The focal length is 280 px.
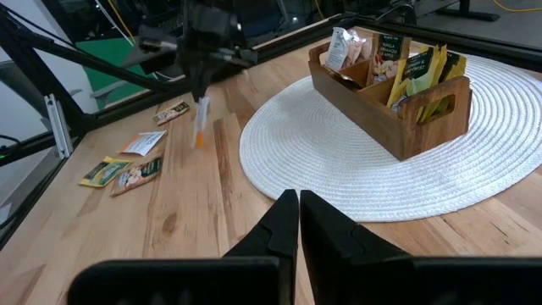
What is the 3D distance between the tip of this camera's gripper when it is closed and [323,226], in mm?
35

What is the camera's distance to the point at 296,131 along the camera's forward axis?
1.254 ft

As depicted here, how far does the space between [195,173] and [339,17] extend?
60.4cm

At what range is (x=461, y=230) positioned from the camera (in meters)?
0.207

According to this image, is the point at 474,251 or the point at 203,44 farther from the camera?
the point at 203,44

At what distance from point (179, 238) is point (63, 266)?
0.145 m

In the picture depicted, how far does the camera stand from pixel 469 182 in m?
0.236

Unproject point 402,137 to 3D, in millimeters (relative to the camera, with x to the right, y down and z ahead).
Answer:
(122, -16, 265)

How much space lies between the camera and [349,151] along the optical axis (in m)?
0.316

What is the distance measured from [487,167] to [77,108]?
76.5 cm

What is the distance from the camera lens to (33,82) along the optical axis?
574mm

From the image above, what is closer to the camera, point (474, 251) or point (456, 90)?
point (474, 251)

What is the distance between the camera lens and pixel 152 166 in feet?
1.410

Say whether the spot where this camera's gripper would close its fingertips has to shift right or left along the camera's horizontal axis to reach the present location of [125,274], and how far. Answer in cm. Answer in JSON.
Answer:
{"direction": "left", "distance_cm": 3.0}

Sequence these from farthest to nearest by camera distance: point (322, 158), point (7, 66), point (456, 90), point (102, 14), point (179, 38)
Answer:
point (102, 14) > point (7, 66) > point (179, 38) > point (322, 158) > point (456, 90)

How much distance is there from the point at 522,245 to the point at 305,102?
0.315m

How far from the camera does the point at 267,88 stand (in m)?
0.541

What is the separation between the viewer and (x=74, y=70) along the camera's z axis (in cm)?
228.9

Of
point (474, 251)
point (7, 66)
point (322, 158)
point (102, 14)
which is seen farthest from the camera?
point (102, 14)

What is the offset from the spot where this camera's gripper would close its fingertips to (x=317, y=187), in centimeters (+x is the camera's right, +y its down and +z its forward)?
(3.3, 1.6, 17.8)

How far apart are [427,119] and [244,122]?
0.903 ft

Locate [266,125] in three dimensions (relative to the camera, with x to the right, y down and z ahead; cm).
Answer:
(-1.3, -4.3, 42.1)

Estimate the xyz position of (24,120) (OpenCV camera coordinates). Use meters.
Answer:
(-1.872, -0.250, 2.050)

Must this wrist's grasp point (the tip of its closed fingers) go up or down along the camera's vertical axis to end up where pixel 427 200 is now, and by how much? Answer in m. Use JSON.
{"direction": "down", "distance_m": 0.021}

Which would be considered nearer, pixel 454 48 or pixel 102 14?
pixel 454 48

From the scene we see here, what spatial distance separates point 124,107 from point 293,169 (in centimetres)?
54.0

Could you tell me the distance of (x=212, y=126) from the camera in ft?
1.564
